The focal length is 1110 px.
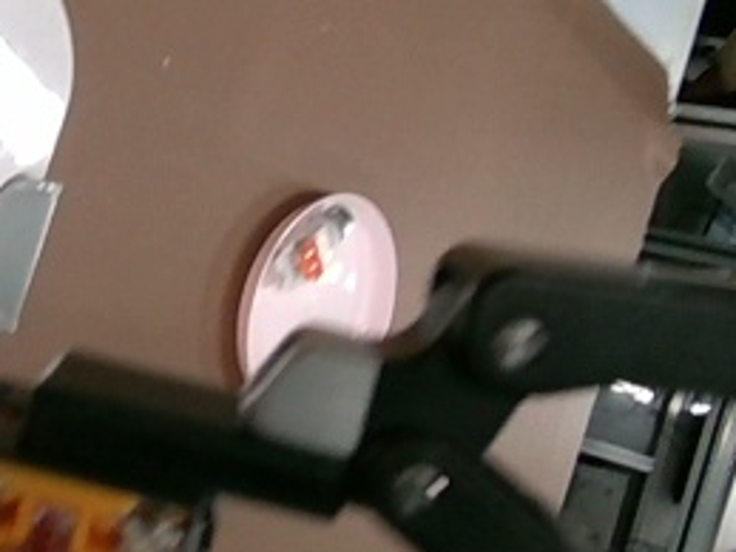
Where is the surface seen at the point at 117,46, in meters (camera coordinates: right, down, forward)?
(-0.152, -0.140, 0.653)

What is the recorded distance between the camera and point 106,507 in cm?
12.8

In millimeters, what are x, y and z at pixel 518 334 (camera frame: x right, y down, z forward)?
(17, 6, 132)

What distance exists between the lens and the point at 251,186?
788 millimetres

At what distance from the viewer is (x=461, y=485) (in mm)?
129

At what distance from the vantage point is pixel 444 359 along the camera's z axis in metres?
0.133

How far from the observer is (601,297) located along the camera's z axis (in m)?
0.133

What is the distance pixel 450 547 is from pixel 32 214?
1.128ft

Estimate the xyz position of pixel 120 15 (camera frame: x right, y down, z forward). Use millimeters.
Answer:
(-150, -158, 649)

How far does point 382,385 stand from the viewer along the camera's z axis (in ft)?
0.436

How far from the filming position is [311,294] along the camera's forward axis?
868mm

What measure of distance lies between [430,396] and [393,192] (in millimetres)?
813

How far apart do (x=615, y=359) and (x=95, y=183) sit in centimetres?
56.9

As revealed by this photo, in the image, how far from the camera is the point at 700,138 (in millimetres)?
1379

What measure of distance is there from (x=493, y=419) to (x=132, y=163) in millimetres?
582

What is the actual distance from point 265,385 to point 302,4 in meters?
0.688

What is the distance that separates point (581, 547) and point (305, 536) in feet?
2.794

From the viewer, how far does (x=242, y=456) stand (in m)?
0.130
